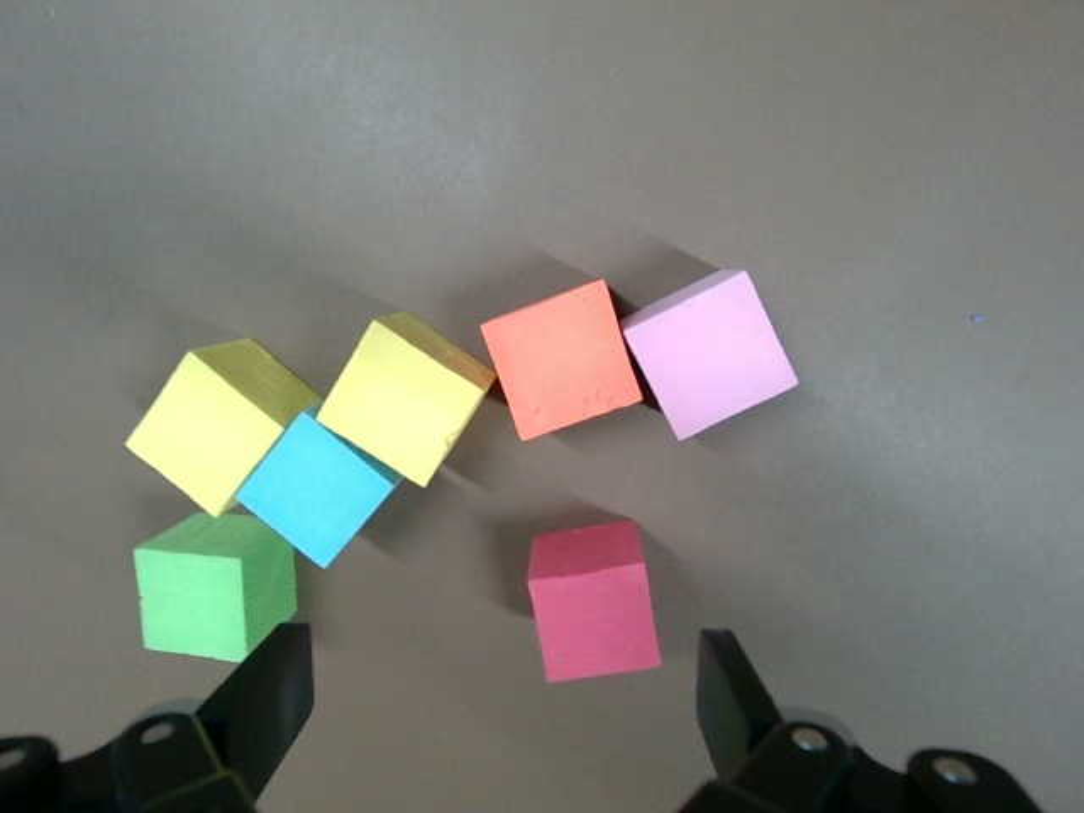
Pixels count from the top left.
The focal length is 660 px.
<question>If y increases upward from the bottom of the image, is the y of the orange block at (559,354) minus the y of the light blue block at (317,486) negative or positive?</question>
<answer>positive</answer>
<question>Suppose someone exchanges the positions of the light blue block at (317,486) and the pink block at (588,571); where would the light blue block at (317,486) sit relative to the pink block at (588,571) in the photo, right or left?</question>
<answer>right</answer>
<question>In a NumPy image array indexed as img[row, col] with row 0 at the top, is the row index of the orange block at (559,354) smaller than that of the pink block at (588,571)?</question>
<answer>yes</answer>
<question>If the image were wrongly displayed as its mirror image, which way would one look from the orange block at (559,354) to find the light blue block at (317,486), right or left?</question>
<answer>right</answer>
